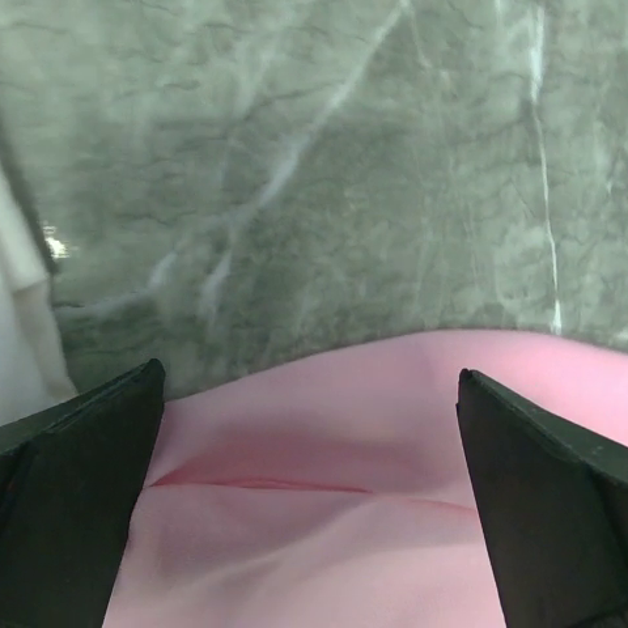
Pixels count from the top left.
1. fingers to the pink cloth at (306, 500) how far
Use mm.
I'd put it at 51mm.
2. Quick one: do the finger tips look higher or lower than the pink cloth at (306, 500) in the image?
The finger tips are higher in the image.
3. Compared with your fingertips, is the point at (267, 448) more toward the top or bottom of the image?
The point at (267, 448) is closer to the bottom edge than the fingertips.
